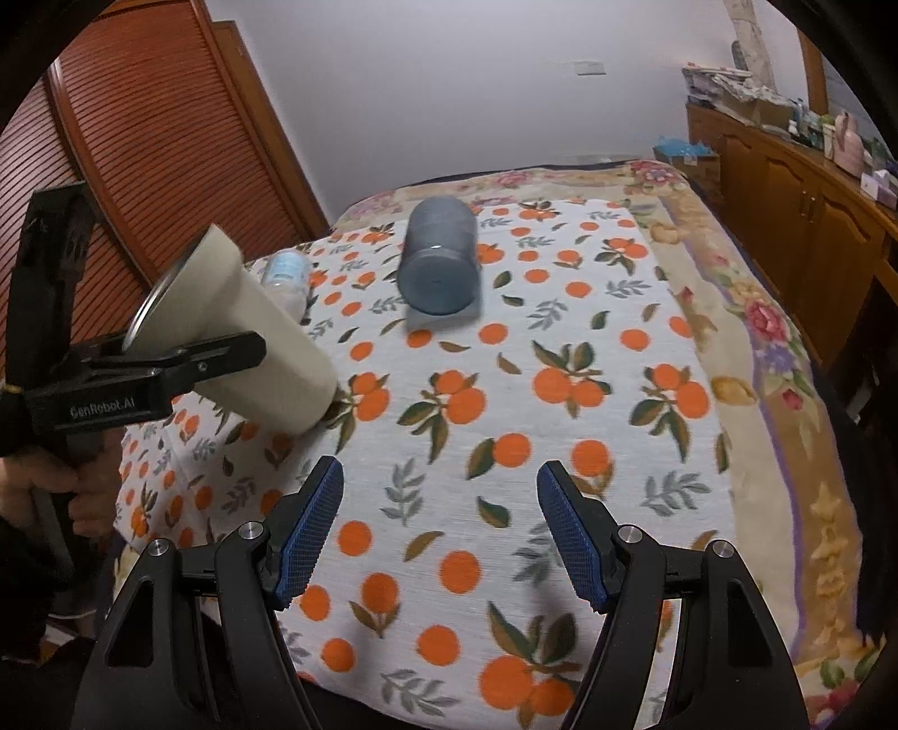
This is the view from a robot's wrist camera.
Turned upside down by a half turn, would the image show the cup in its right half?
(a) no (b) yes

b

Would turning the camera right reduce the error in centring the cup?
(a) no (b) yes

a

